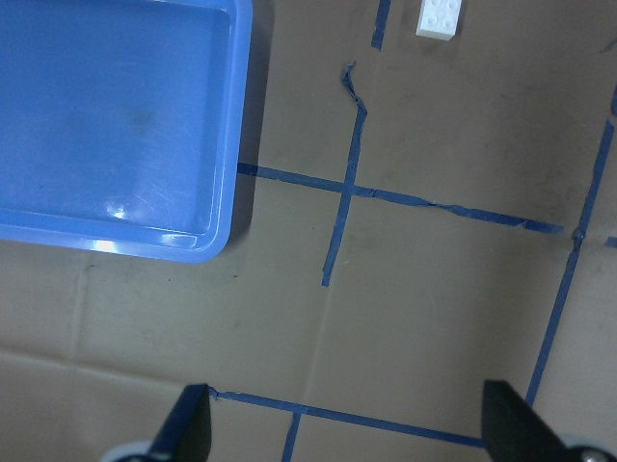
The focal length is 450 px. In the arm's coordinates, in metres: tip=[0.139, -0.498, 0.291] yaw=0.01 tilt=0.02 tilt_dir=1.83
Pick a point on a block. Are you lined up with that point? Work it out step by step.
Block: pixel (438, 21)
Going straight down, the gripper lands at: (325, 262)
Error right in the image ≈ 0.103 m
Error up in the image ≈ 0.220 m
Image right, in the arm's axes = (cos(yaw), sin(yaw)) = (cos(0.01), sin(0.01)) = (1.000, 0.010)
Image up, in the arm's axes = (-sin(yaw), cos(yaw)) = (-0.010, 1.000)
Move = error right × image right + error up × image up = 0.103 × (1.000, 0.010) + 0.220 × (-0.010, 1.000) = (0.101, 0.221) m
New position = tip + move = (0.139, -0.498) + (0.101, 0.221) = (0.240, -0.277) m
Length of the move = √(0.101² + 0.221²) = 0.243 m
Lined up (within 0.02 m)? 0.243 ≥ 0.02, so no
